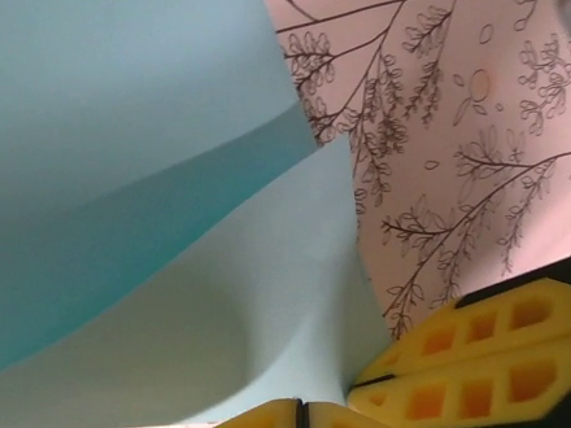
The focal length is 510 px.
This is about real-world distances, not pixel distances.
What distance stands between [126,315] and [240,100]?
0.157 feet

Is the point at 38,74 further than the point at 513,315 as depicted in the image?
No

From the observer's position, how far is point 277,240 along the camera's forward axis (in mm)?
112

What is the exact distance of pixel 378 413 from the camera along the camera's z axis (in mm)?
116

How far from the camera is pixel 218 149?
102mm

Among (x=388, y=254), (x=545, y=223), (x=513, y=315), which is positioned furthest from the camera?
(x=545, y=223)

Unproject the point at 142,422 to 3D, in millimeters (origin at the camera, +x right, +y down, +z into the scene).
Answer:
(-29, 42, 100)

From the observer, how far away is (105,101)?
0.09 m

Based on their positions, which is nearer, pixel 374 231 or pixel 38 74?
pixel 38 74

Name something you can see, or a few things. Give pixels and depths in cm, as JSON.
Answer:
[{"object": "desk", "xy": [483, 86], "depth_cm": 14.5}]

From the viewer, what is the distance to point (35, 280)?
0.09 meters

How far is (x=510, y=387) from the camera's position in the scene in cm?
9.7

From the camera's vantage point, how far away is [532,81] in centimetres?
15.7

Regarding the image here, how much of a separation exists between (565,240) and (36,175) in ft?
0.59

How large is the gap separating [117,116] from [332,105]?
49mm

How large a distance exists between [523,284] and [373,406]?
1.84 inches

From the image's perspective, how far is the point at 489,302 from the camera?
4.82 inches

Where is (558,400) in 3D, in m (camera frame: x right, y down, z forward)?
(0.048, 0.032, 0.085)
